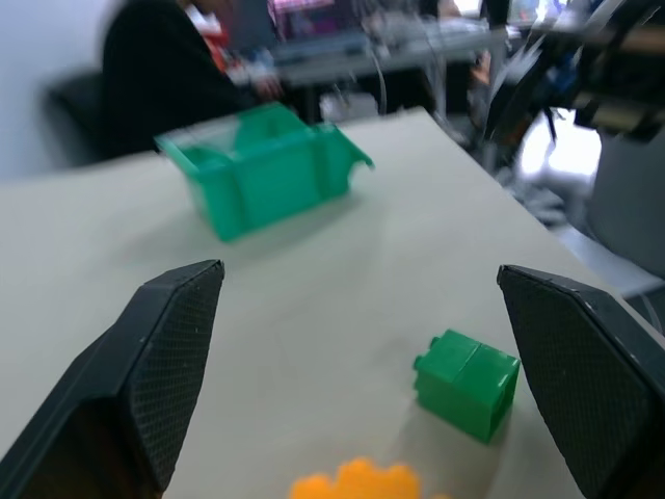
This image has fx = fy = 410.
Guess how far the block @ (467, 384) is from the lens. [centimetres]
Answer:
It's roughly 18.7 centimeters from the lens.
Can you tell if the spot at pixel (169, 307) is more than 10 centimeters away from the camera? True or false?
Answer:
False.
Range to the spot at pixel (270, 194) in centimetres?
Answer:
It's 37.6 centimeters away.
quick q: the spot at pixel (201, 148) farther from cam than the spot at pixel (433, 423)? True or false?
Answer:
True.
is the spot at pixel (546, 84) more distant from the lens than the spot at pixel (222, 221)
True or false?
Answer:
False.
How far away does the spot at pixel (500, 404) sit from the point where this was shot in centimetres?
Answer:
18.8 centimeters or so.
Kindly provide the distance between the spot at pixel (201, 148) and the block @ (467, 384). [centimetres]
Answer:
They're about 35.2 centimeters apart.
